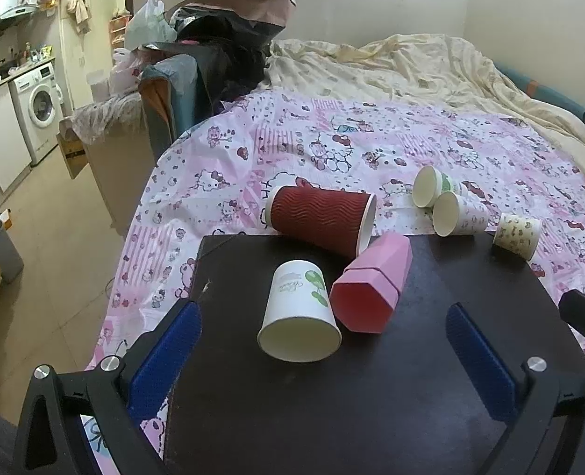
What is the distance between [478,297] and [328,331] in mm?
222

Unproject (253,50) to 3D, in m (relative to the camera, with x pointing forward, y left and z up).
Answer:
(1.015, 0.183, 0.772)

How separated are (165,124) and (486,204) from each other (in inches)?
24.78

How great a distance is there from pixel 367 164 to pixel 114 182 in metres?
0.78

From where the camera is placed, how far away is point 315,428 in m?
0.21

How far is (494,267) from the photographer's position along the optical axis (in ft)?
1.13

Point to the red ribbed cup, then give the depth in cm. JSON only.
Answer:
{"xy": [321, 226], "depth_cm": 32.8}

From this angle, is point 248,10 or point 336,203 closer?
point 336,203

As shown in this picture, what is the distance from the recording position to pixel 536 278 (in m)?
0.32

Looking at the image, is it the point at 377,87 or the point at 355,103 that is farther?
the point at 377,87

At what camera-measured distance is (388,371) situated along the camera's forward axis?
24.7 centimetres

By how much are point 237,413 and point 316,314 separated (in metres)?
0.12

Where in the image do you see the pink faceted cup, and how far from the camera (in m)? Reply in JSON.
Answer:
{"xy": [375, 289], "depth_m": 0.240}

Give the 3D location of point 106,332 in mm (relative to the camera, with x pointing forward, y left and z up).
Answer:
(284, 229, -117)

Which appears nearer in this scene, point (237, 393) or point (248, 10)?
point (237, 393)

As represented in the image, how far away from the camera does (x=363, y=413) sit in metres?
0.22

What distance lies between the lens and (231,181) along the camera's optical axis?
1.576 ft

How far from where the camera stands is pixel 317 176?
512mm

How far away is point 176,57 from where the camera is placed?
517 mm
